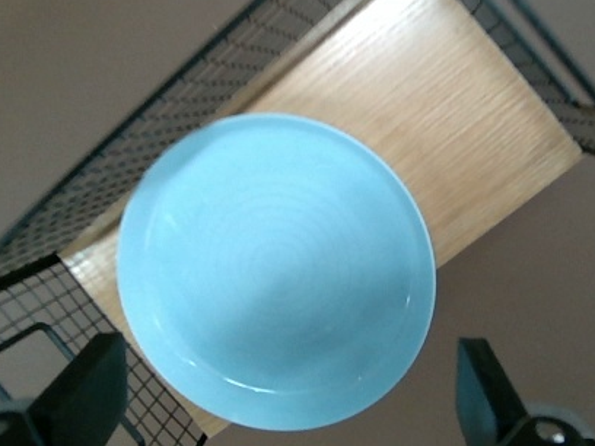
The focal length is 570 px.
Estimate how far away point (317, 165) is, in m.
0.316
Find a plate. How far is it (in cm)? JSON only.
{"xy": [277, 260], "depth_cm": 33.5}
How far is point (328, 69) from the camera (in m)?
0.323
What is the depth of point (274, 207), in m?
0.328
